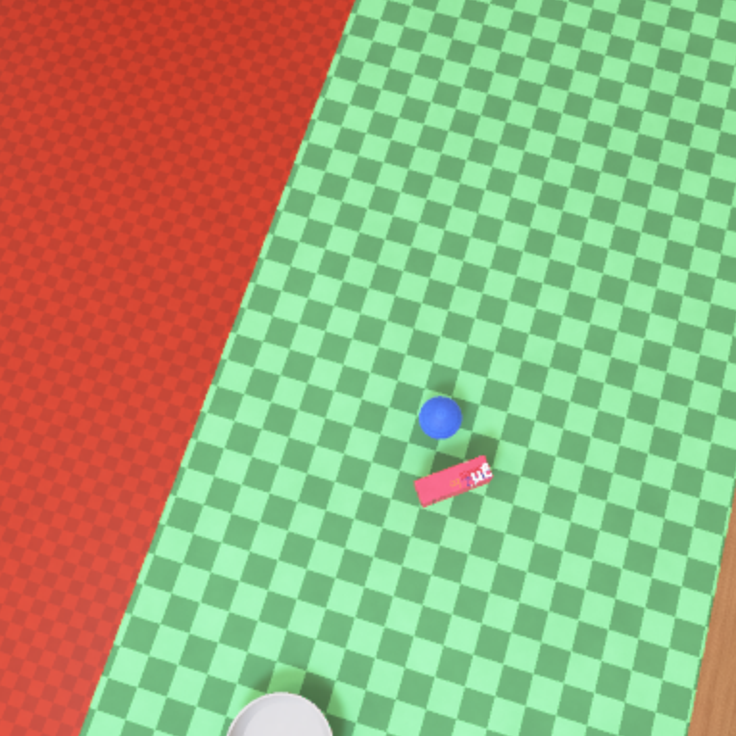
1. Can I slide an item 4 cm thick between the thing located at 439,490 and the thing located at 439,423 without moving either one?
Nope
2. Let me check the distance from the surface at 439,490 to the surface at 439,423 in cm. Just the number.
6
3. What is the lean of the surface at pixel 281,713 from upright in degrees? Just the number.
89
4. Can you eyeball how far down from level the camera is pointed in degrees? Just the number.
75
